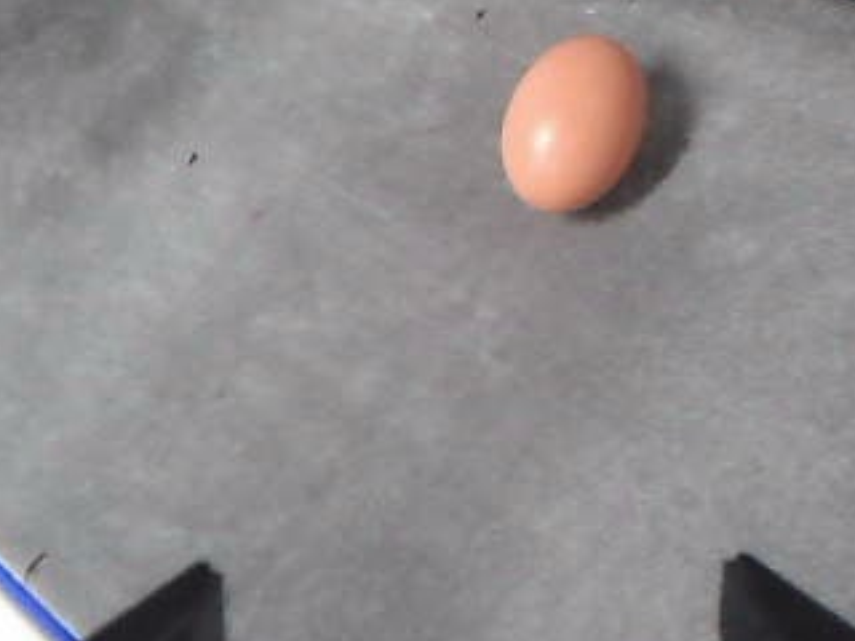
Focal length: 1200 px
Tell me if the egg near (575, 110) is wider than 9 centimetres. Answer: No
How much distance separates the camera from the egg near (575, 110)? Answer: 363 millimetres
